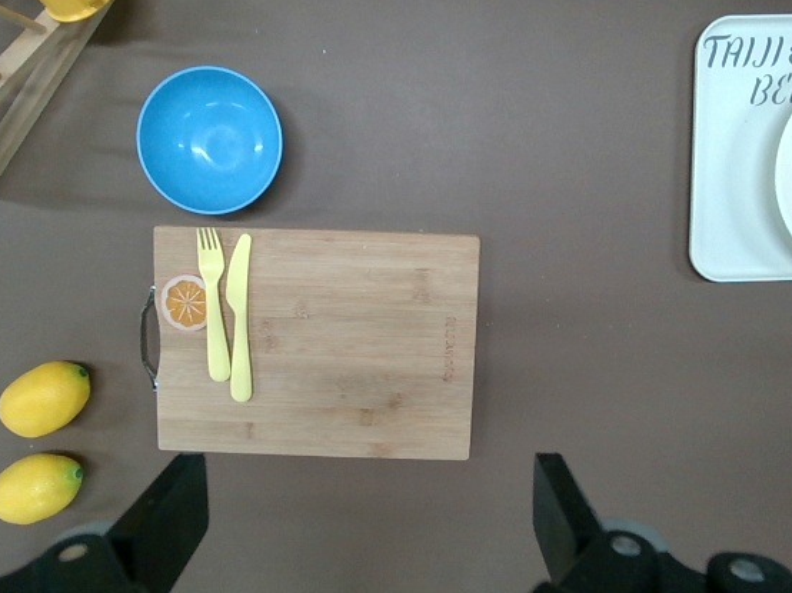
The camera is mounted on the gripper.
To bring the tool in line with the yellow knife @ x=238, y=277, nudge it left.
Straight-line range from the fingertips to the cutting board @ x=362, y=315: four hundred three millimetres.
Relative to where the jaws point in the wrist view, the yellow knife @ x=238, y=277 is six millimetres up.
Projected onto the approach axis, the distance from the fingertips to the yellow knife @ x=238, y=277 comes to three hundred ninety-six millimetres.
